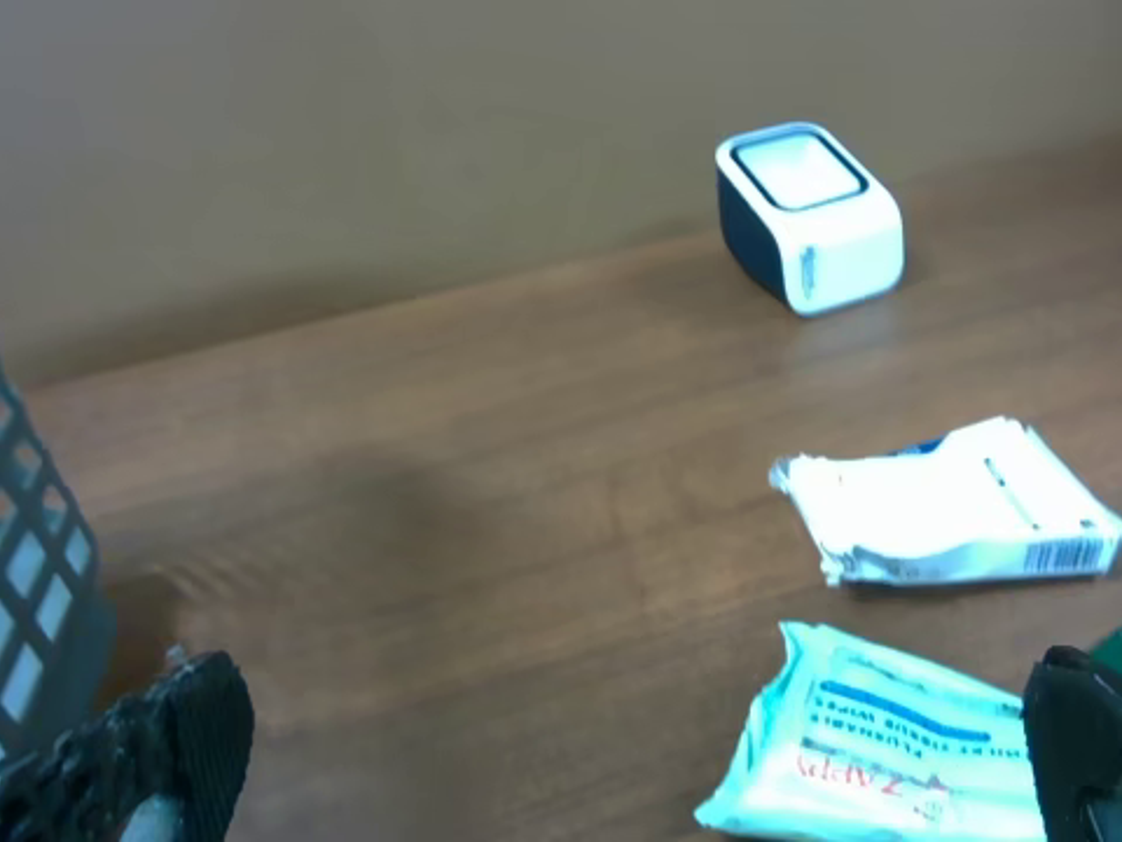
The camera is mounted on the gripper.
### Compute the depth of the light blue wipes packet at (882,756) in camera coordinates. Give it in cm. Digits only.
21.2

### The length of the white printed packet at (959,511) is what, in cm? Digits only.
11.9

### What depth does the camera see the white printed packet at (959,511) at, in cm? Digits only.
31.0

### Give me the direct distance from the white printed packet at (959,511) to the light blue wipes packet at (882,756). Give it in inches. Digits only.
5.1

